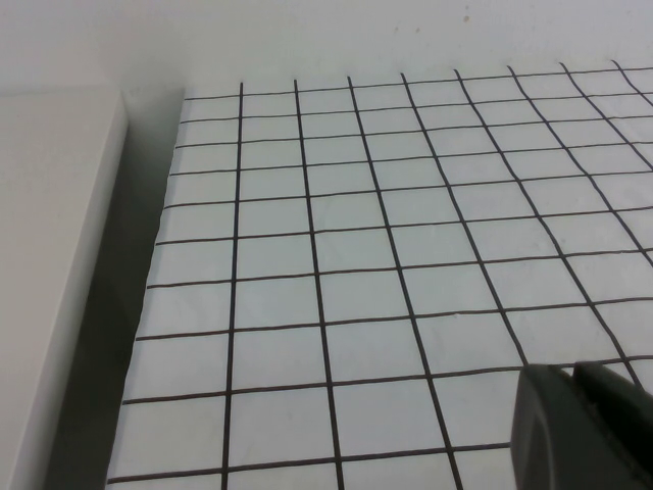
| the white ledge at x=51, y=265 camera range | 39 cm. |
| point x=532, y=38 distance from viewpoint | 58 cm. |
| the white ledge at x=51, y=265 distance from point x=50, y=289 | 2 cm. |
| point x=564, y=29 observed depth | 58 cm. |
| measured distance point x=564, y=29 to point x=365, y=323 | 40 cm. |
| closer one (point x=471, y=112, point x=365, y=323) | Point x=365, y=323. |
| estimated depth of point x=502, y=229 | 41 cm. |
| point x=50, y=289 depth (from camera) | 37 cm. |
